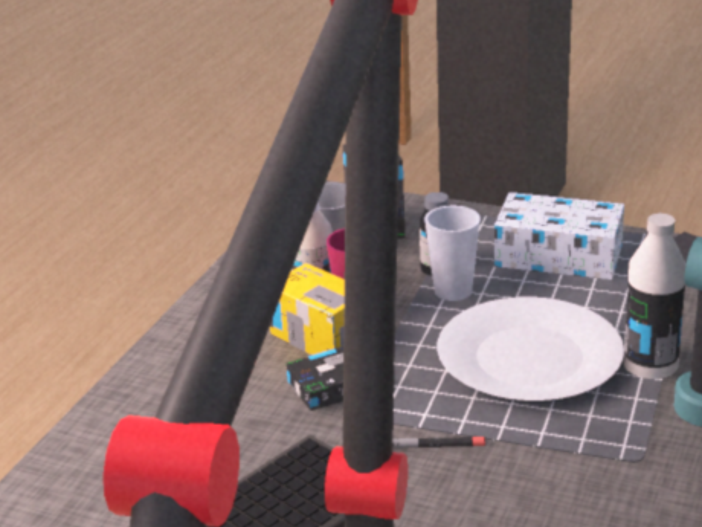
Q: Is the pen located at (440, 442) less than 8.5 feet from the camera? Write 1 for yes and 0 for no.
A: 1
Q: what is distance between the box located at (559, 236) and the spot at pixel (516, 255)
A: 0.2 feet
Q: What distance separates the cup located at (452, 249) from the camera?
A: 5.7 feet
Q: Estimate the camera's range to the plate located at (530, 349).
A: 5.5 feet
